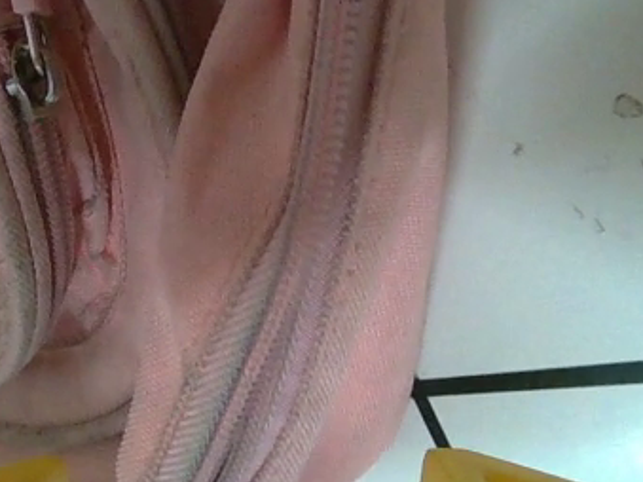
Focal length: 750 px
**How far apart, point to point, are the spot at column 175, row 481 and the spot at column 275, row 460? Use meters.**
0.017m.

**Could you figure out which of the spot at column 275, row 460 and the spot at column 384, row 67 is farther away?**
The spot at column 275, row 460.

**Tell me the distance from the viewpoint to the spot at column 175, row 481. Use meters.**
0.117m.

**i need the depth for the spot at column 558, row 224
Use meters.**
0.126m.

**Quick one: depth of the spot at column 12, row 76? Use meters.**
0.114m.

**Estimate, in the real 3D scene, the distance from the spot at column 558, row 224 to the spot at column 501, row 141. Use meters.**
0.016m.

**Along the viewing direction, how far away is the spot at column 194, row 27? Use meters.**
0.114m.

